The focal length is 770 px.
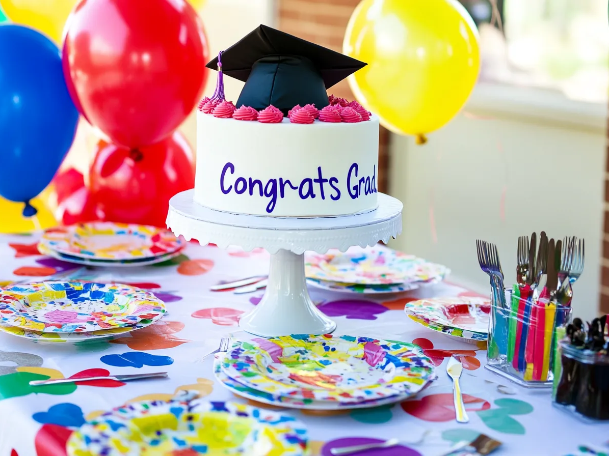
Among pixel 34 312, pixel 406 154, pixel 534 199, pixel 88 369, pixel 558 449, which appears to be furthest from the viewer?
pixel 406 154

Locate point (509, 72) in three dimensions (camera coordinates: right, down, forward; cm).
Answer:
(83, -63, 309)

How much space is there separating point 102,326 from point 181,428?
36 cm

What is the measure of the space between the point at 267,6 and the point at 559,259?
10.5ft

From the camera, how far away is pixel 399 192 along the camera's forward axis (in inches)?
142

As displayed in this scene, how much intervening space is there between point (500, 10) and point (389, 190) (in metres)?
1.00

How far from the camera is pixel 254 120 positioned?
120 cm

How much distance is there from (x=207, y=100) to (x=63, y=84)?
68 centimetres

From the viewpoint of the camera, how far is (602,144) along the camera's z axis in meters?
2.67

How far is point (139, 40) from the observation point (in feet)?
5.52

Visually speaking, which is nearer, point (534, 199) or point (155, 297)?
point (155, 297)

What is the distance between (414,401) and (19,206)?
193 cm

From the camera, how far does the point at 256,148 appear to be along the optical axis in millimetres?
1177

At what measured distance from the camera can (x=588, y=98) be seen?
278cm

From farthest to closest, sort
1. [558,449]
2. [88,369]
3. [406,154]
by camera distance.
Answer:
[406,154] > [88,369] > [558,449]

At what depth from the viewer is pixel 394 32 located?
1749 mm

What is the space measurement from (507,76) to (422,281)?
1814mm

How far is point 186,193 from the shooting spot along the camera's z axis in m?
1.39

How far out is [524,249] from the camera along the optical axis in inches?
42.1

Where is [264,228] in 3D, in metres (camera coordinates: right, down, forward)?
(-0.06, 0.00, 1.14)

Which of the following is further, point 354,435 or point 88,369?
point 88,369

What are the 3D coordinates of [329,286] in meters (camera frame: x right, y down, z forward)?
(0.05, 0.11, 1.51)

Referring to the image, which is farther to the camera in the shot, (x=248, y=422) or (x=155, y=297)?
(x=155, y=297)
